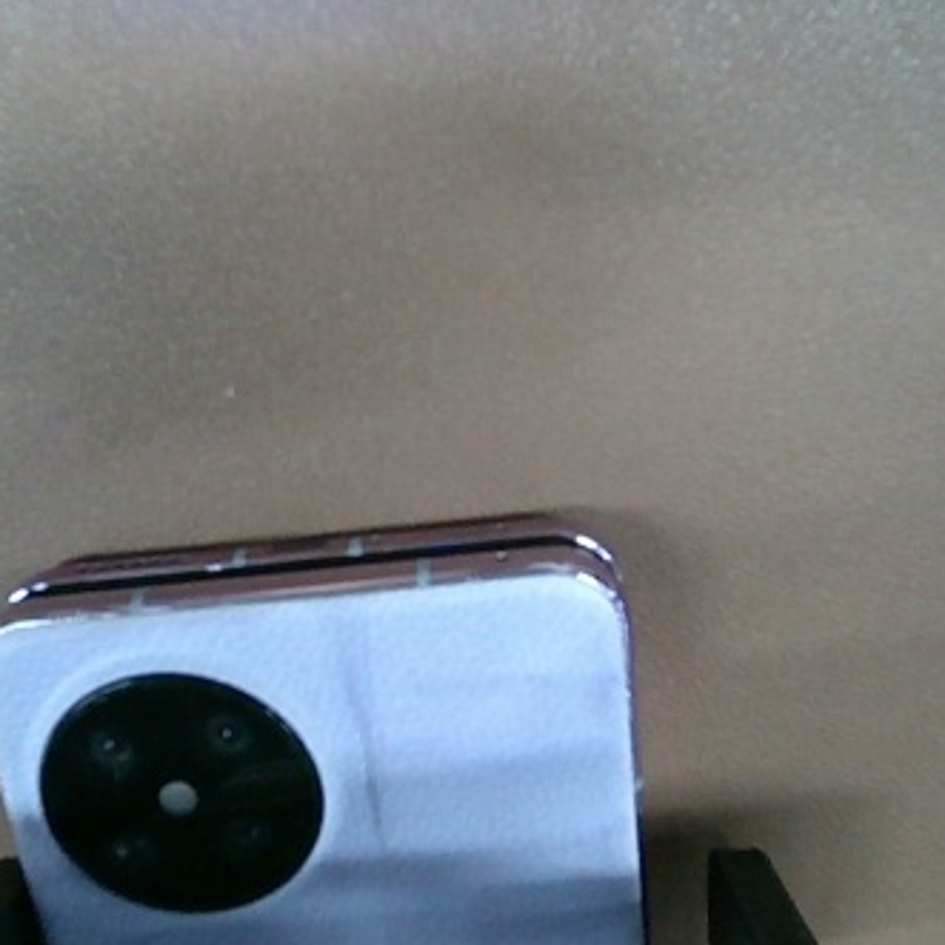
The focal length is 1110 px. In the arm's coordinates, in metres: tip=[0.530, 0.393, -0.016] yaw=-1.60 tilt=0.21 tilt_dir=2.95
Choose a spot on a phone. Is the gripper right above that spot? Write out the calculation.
Phone: at (341, 877)
Spot straight below the gripper: (385, 872)
Offset right in the image ≈ -0.002 m
Offset up in the image ≈ 0.024 m
Image right, in the arm's axes = (cos(yaw), sin(yaw)) = (cos(-1.60), sin(-1.60)) = (-0.029, -1.000)
Image up, in the arm's axes = (-sin(yaw), cos(yaw)) = (1.000, -0.029)
Move = offset right × image right + offset up × image up = -0.002 × (-0.029, -1.000) + 0.024 × (1.000, -0.029) = (0.024, 0.001) m
Goal = tip + move = (0.530, 0.393) + (0.024, 0.001) = (0.554, 0.394) m
Distance to move = √(0.024² + 0.001²) = 0.024 m
Lined up (within 0.02 m)? 0.024 ≥ 0.02, so no
